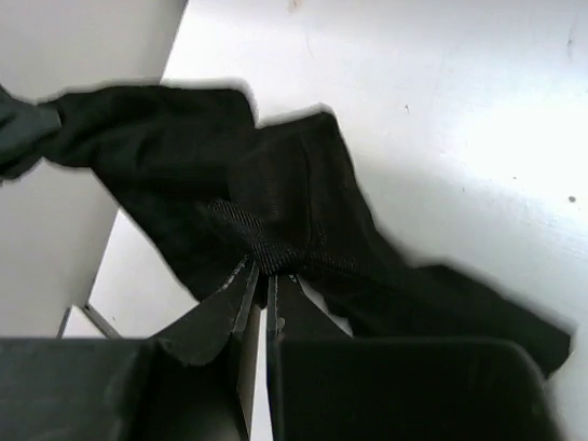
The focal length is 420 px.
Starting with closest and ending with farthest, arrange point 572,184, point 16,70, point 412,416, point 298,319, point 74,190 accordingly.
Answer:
point 412,416, point 298,319, point 572,184, point 16,70, point 74,190

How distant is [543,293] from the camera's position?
42.4 cm

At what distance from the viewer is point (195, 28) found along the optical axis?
811 millimetres

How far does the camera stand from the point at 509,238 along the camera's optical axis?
0.45 m

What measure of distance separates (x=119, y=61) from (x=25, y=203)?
1.085ft

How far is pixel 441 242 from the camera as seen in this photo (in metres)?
0.49

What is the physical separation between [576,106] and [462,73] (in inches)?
5.01

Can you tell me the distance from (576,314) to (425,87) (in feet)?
0.99

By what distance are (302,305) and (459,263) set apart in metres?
0.42

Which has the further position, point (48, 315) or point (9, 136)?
point (48, 315)

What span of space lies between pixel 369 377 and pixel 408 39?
23.19 inches

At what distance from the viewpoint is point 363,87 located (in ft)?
1.89

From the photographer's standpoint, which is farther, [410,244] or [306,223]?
[410,244]

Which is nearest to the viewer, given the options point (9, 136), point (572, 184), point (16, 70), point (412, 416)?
point (412, 416)

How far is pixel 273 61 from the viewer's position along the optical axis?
679 millimetres

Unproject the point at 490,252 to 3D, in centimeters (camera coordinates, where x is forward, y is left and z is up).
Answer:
(45.7, -21.1, -3.5)

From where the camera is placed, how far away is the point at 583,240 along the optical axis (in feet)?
1.35

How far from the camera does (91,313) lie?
34.78 inches

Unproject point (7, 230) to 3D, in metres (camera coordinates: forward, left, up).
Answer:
(0.774, 0.538, -0.018)

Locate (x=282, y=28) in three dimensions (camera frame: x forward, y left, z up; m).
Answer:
(0.678, 0.019, 0.310)

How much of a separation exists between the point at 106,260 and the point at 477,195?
0.72m

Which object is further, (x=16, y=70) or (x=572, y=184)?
(x=16, y=70)

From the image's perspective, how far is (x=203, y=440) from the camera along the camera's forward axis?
0.06m
